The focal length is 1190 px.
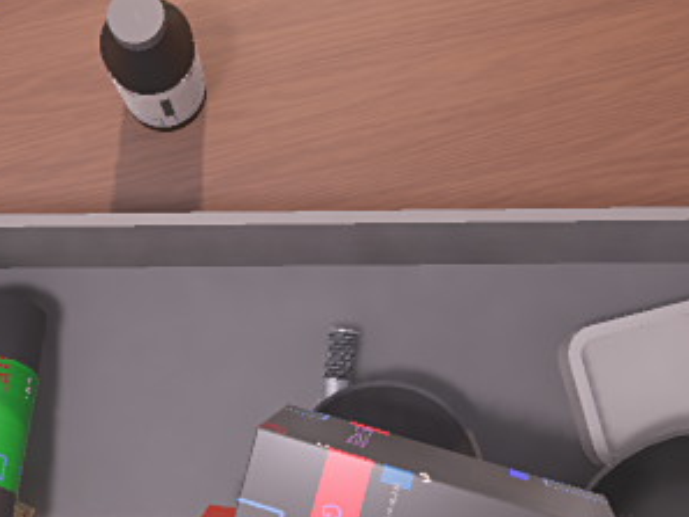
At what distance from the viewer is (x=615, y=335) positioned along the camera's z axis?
0.76 meters

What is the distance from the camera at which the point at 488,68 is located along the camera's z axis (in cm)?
78.3

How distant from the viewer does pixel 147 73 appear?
65.5 centimetres

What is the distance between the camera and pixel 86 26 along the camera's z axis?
77.6 cm

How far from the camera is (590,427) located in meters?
0.72

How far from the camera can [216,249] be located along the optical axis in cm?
67.7

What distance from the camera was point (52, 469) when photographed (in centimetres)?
73.4

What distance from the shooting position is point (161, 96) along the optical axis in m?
0.69
